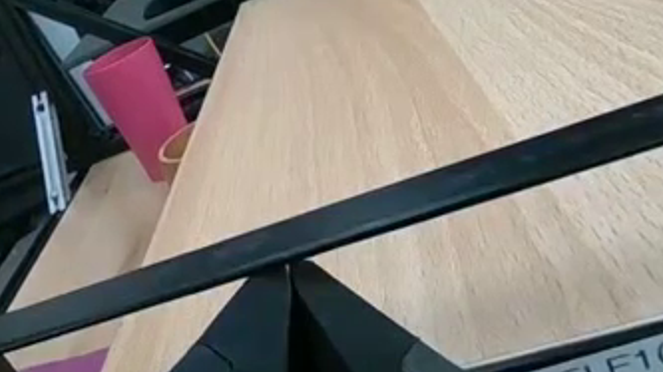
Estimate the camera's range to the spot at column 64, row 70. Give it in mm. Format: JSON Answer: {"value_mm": 745}
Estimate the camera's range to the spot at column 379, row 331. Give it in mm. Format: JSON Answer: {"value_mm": 79}
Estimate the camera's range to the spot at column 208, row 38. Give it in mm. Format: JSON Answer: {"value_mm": 1212}
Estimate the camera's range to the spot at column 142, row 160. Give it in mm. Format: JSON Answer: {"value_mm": 639}
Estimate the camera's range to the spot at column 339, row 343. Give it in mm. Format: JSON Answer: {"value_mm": 76}
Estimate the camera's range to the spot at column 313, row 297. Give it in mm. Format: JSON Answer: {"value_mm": 88}
